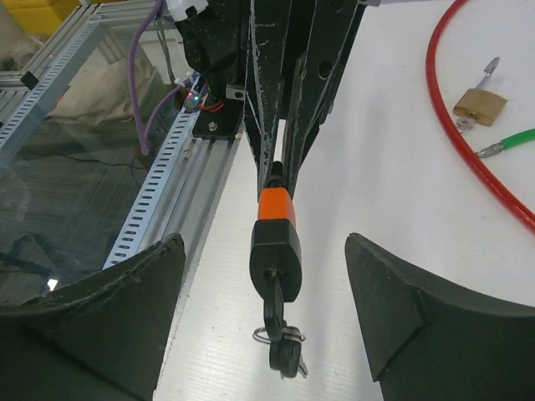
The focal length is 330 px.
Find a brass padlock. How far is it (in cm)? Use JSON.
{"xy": [480, 106], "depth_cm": 39.9}
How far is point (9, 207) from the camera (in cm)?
51.0
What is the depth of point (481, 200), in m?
0.353
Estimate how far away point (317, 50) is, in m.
0.174
